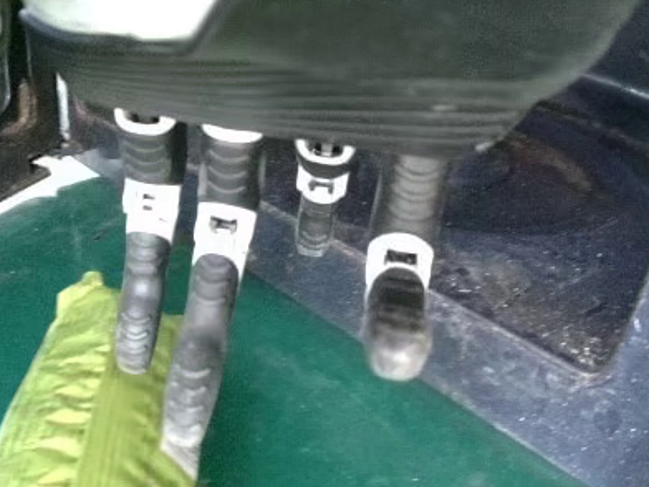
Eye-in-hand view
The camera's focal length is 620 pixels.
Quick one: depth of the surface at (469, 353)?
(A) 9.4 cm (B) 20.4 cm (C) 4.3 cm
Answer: (B)
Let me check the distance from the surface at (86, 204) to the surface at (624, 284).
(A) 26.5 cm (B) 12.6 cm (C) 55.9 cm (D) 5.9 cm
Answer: (A)
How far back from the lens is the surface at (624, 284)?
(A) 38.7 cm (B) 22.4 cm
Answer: (B)
